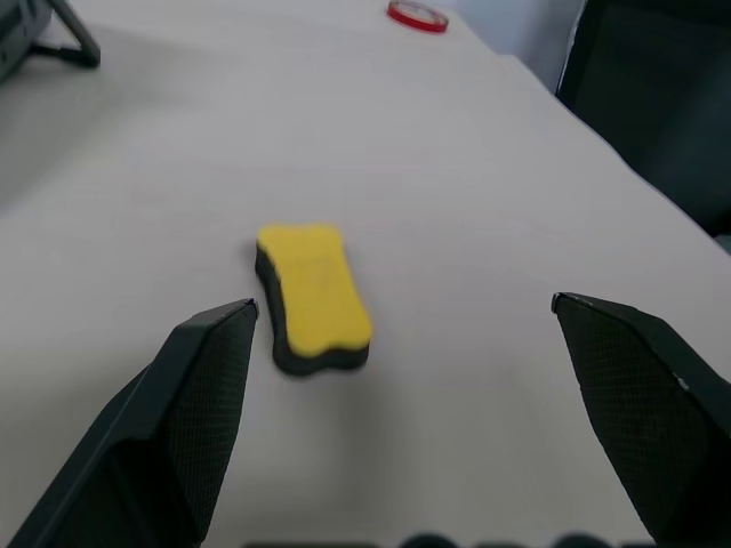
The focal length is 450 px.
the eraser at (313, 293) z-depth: 17.3 cm
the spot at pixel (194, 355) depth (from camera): 7.0 cm
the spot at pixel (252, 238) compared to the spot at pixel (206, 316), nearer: The spot at pixel (206, 316)
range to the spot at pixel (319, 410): 15.6 cm
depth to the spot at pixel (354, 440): 15.2 cm
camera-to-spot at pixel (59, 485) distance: 5.4 cm
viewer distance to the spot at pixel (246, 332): 9.6 cm
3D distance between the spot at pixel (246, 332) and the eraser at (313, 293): 7.8 cm
